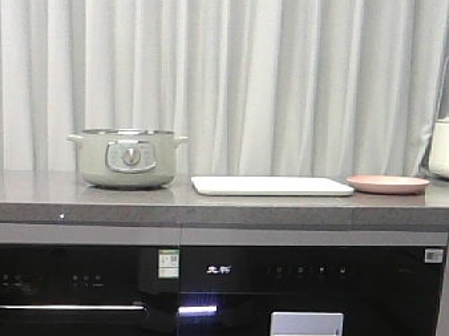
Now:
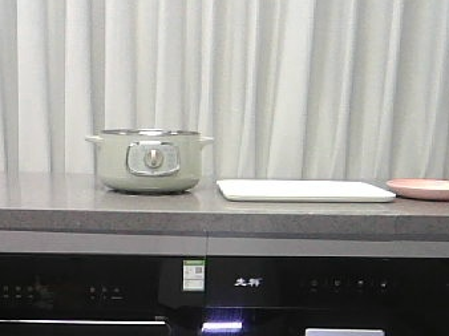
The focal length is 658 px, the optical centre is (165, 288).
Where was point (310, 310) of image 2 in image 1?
[276, 294]
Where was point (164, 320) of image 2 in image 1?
[142, 305]
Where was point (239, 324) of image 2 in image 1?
[213, 308]
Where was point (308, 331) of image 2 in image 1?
[275, 314]
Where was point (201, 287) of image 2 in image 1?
[175, 274]
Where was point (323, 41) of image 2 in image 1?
[289, 47]
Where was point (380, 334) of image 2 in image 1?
[340, 316]
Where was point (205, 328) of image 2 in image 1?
[181, 312]
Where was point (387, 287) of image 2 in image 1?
[345, 273]
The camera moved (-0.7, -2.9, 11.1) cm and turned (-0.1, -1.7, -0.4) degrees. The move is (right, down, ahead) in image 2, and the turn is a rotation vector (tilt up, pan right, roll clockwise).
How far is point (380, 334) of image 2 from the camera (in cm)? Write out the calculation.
Match in image 1: (340, 316)
Lens distortion: small
Without the rotation = (340, 316) rotated by (0.1, 1.7, 0.4) degrees = (361, 316)
Disparity in x = 361 - 380 = -19 px
Pixels from centre = 361 - 165 = 196 px
Depth = (focal length * move right - pixels from centre * move ahead) / disparity = (658 * (-0.7) - 196 * 11.1) / (-19) = (-460.6 - 2175.6) / (-19) = -2636.2 / (-19) = 138.7 cm
